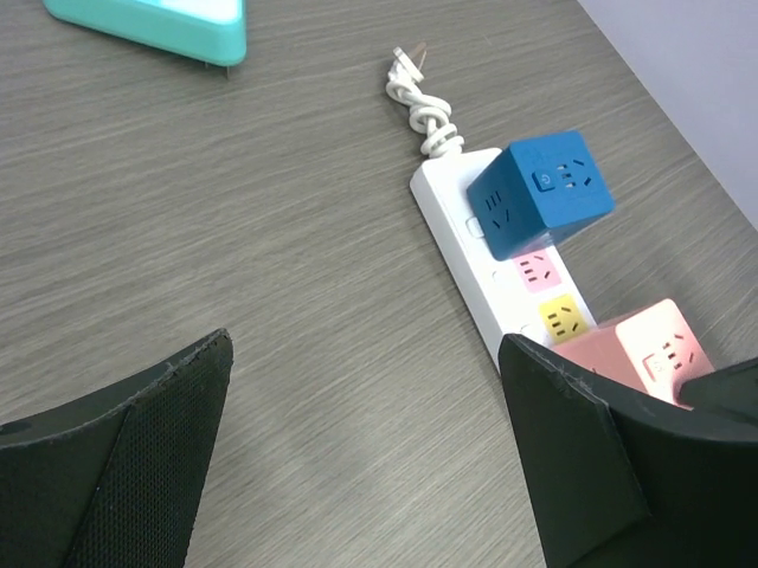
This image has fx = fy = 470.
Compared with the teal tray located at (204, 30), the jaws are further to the right in the image.
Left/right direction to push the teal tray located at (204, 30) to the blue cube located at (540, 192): right.
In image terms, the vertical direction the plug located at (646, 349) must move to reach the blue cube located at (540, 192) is up.
